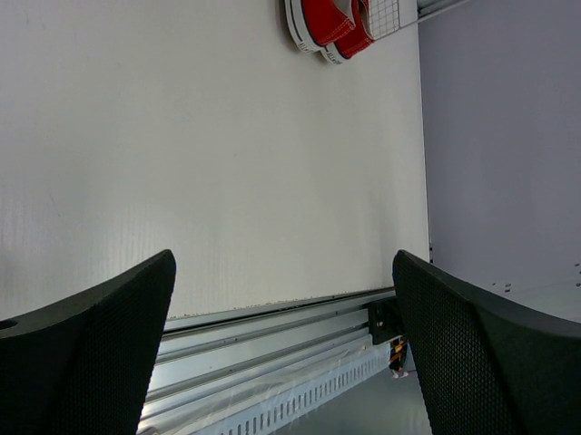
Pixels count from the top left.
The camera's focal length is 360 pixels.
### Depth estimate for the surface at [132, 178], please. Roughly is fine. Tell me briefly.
Its depth is about 0.30 m.

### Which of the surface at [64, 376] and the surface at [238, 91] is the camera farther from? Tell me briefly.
It would be the surface at [238, 91].

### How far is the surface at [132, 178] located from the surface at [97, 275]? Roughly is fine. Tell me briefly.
Straight line: 0.09 m.

